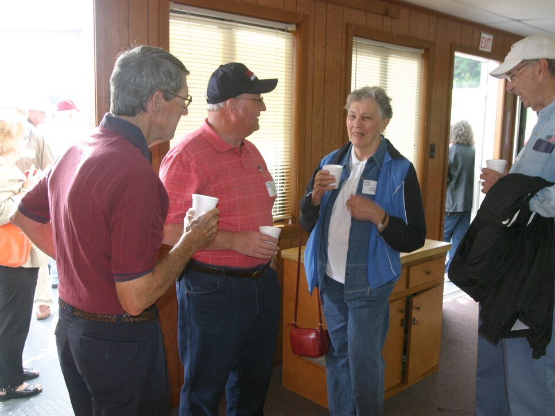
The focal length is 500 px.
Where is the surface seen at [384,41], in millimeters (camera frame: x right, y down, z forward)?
(810, -1263, 3779)

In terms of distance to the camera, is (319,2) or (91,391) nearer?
(91,391)

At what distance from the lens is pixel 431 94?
14.0 ft

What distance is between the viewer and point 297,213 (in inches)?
131

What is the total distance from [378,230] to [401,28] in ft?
7.95

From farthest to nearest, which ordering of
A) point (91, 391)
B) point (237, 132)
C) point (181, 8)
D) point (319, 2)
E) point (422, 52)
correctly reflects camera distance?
1. point (422, 52)
2. point (319, 2)
3. point (181, 8)
4. point (237, 132)
5. point (91, 391)

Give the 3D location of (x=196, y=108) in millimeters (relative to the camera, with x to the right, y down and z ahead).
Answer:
(-451, -550, 2783)

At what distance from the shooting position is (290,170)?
331 centimetres

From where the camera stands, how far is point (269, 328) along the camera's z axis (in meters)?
2.06

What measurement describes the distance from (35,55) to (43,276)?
393cm

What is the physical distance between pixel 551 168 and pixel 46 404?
2.84 meters

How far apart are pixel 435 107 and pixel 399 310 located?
2180 mm

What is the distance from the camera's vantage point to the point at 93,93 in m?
2.40

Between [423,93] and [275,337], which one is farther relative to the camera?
[423,93]

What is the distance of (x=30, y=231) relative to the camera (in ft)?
5.13

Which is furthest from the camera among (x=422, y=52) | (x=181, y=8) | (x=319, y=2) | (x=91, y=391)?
(x=422, y=52)

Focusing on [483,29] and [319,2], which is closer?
[319,2]

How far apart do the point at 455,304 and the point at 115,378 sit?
4.08 metres

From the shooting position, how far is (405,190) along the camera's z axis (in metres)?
2.13

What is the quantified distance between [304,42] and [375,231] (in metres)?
1.56

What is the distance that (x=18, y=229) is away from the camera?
10.0 feet

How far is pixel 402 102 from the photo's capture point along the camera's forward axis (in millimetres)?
4125

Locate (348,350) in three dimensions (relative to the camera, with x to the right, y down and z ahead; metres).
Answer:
(0.31, 0.63, 2.21)
